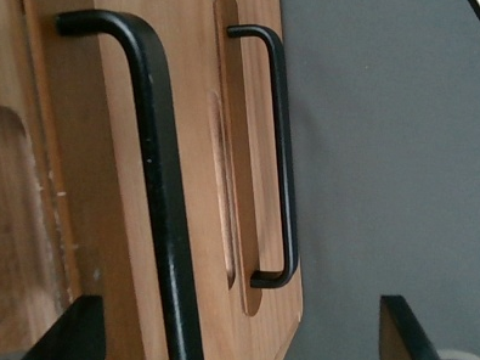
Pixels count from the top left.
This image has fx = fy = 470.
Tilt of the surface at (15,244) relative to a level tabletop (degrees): 89°
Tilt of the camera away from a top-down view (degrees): 27°
